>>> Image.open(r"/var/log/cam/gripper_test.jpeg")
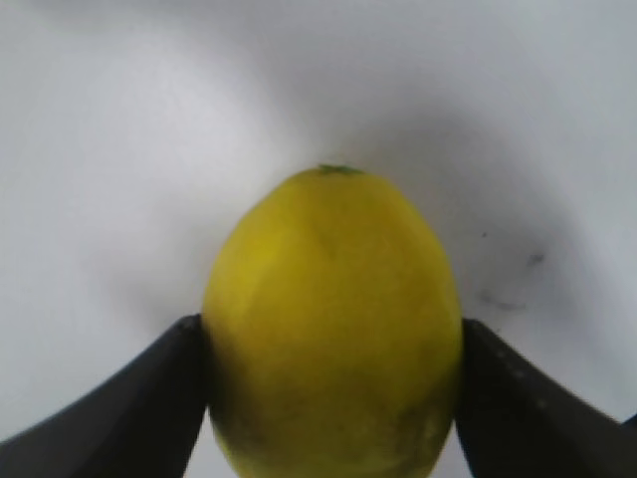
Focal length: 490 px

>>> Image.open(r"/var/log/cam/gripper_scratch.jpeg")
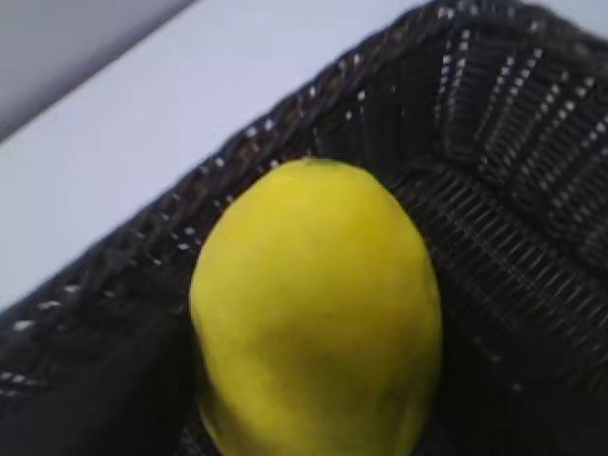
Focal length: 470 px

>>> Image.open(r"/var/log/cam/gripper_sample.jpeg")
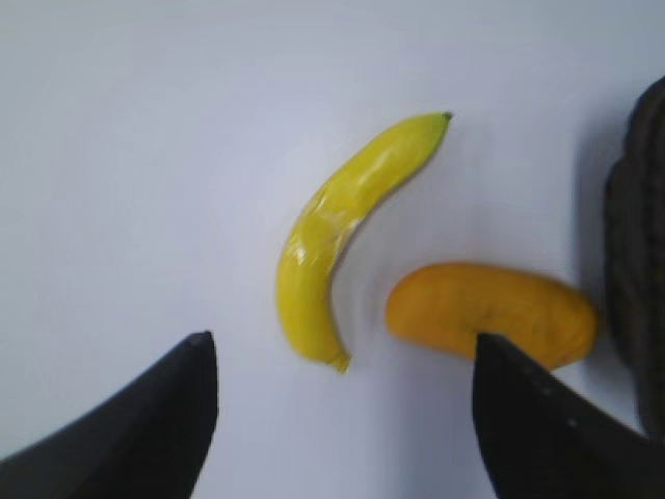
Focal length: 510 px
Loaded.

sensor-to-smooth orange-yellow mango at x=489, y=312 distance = 30cm
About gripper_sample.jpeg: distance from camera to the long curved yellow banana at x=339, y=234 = 30cm
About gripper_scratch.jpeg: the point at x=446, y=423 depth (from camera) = 11cm
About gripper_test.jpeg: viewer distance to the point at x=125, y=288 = 13cm
